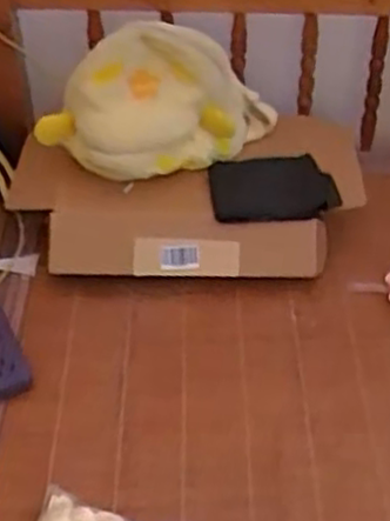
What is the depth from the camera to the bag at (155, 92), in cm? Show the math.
Edges: (38, 119), (277, 119)
True size across the view ≈ 33.7 cm
Apparent size = 277 - 38 = 239 px
Focal length ≈ 840 px
Depth = focal length × true size / apparent size = 840 × 33.7 / 239 = 118.4 cm
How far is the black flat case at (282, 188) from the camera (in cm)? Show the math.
Edges: (210, 194), (336, 184)
True size across the view ≈ 17.8 cm
Apparent size = √((336 - 210)² + (194 - 184)²) = 126 px
Depth = focal length × true size / apparent size = 840 × 17.8 / 126 = 118.7 cm
